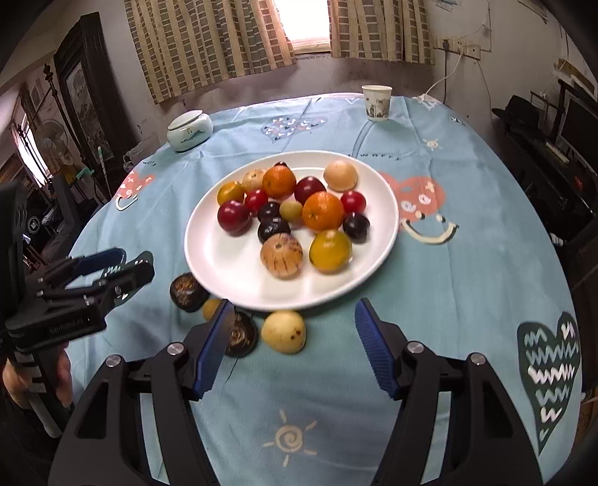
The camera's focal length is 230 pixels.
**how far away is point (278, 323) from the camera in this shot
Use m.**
0.174 m

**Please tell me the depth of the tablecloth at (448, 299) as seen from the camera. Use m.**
0.185 m

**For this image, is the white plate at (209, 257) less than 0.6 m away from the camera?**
yes

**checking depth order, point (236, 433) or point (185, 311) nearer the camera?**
point (236, 433)

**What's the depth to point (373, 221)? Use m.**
0.255 m

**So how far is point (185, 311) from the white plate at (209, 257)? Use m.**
0.071 m

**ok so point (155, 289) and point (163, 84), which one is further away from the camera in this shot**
point (163, 84)

